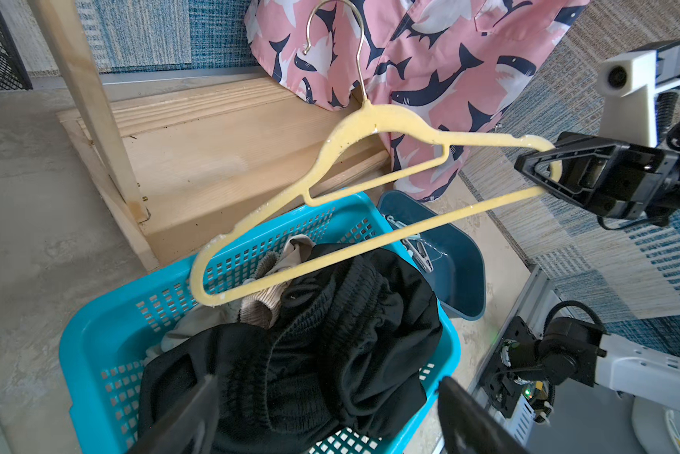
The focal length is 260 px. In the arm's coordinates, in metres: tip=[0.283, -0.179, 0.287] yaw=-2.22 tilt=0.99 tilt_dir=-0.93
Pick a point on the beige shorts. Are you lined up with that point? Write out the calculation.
Beige shorts: pixel (263, 306)
Spot straight below the gripper: (267, 364)
Gap right in the picture ≈ -0.001 m
Gap up in the picture ≈ 0.049 m
Picture right, in the arm's axes = (cos(yaw), sin(yaw)) = (cos(-2.22), sin(-2.22)) = (-0.605, -0.797)
Picture up, in the arm's axes = (-sin(yaw), cos(yaw)) = (0.797, -0.605)
Move = gap right × picture right + gap up × picture up = -0.001 × (-0.605, -0.797) + 0.049 × (0.797, -0.605) = (0.040, -0.029) m
Target = tip + move = (0.283, -0.179) + (0.040, -0.029) = (0.323, -0.208) m
Length of the move = √(0.040² + (-0.029)²) = 0.049 m
Lined up (within 0.02 m)? 0.049 ≥ 0.02, so no
